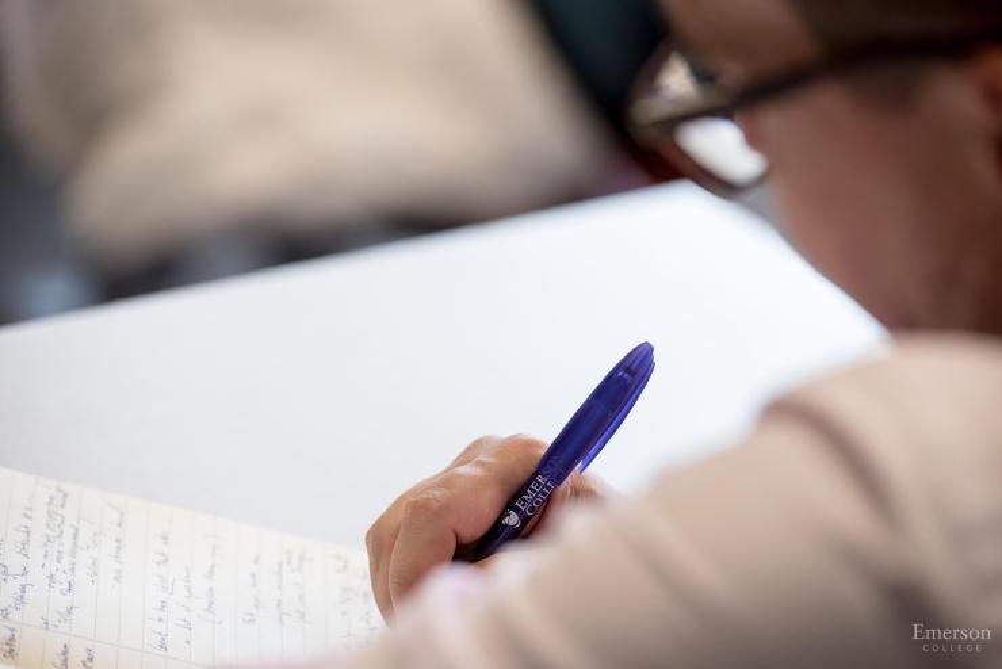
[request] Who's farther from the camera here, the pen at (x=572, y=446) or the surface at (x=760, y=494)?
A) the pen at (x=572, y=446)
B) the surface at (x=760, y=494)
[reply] A
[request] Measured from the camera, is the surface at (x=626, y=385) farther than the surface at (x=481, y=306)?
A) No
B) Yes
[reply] A
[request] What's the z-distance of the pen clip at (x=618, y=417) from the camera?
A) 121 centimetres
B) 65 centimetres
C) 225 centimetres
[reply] B
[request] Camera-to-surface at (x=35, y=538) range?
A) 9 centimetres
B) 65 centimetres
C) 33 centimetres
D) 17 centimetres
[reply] B
